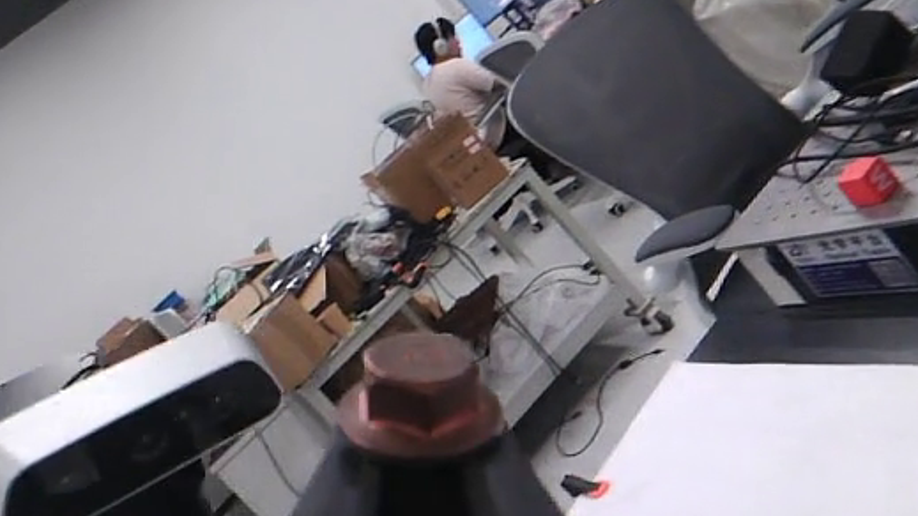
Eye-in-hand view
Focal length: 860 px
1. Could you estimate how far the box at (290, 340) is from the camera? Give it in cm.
Around 235.3 centimeters.
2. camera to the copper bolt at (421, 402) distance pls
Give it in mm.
Around 99 millimeters.
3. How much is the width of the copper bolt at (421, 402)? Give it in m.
Around 0.018 meters.
